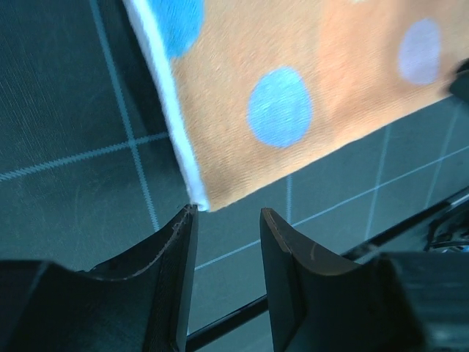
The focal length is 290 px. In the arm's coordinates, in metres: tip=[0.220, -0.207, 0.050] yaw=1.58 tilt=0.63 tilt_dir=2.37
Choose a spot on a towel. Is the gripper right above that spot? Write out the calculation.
Towel: at (267, 84)
Where the gripper would land: (218, 202)
Gap right in the image ≈ 0.035 m
Gap up in the image ≈ 0.059 m
Image right, in the arm's axes = (cos(yaw), sin(yaw)) = (cos(1.58), sin(1.58)) = (-0.009, 1.000)
Image up, in the arm's axes = (-sin(yaw), cos(yaw)) = (-1.000, -0.009)
Move = gap right * image right + gap up * image up = 0.035 * (-0.009, 1.000) + 0.059 * (-1.000, -0.009) = (-0.059, 0.034) m
New position = tip + move = (0.220, -0.207) + (-0.059, 0.034) = (0.161, -0.173) m
Distance to move = sqrt((-0.059)^2 + 0.034^2) = 0.068 m
Lined up (within 0.02 m)? 0.068 >= 0.02, so no
